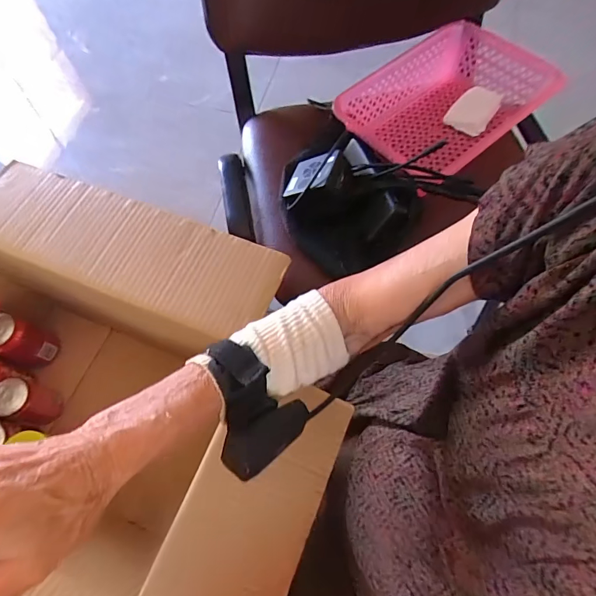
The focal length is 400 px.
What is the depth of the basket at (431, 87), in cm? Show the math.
Opposite edges: (377, 152), (513, 43)
Actual size ≈ 28.3 cm
Size in pixels = √((513 - 377)² + (152 - 43)²) = 174 px
Distance from the camera = focal length · actual size / size in pixels = 400 · 28.3 / 174 = 65.1 cm
